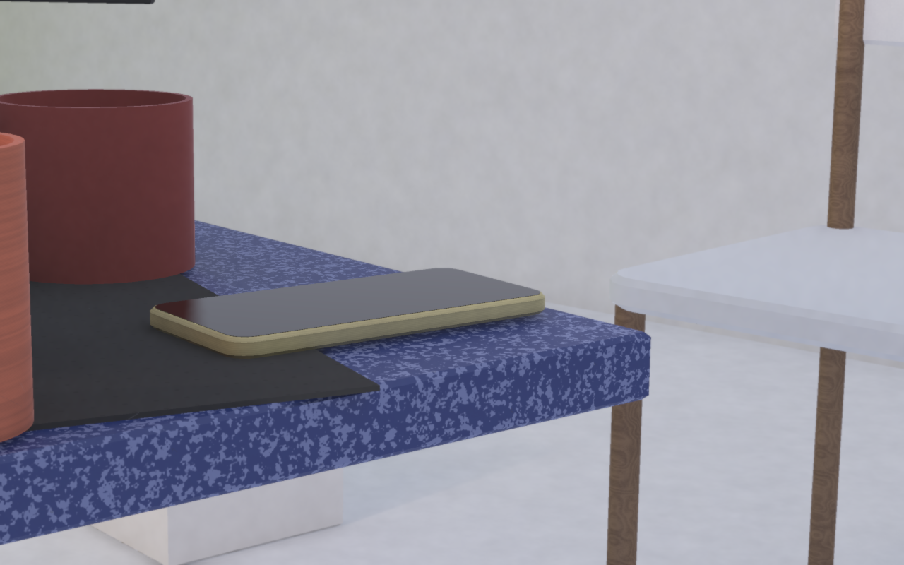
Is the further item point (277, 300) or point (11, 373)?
point (277, 300)

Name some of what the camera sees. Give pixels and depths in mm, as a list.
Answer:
- mug [106,183]: 764 mm

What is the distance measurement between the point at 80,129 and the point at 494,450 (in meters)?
1.917

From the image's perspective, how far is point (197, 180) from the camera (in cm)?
438.6

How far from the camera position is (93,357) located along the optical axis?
64.1 cm

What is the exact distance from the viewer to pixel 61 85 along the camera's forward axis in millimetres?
4701

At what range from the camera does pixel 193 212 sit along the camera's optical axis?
0.809 meters

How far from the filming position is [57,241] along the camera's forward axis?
2.517 feet

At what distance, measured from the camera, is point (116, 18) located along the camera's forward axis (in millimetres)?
4509

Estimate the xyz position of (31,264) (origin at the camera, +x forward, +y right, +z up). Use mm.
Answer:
(774, -185, 8)

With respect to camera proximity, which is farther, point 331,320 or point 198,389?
point 331,320

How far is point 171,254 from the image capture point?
790mm

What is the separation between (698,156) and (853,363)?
50.4cm

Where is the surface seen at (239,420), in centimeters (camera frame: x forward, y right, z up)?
(57.9, -7.0, -4.6)

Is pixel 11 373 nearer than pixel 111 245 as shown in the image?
Yes

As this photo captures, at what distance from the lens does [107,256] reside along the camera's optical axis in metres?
0.770

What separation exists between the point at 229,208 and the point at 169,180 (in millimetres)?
3566

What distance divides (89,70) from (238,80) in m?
0.583
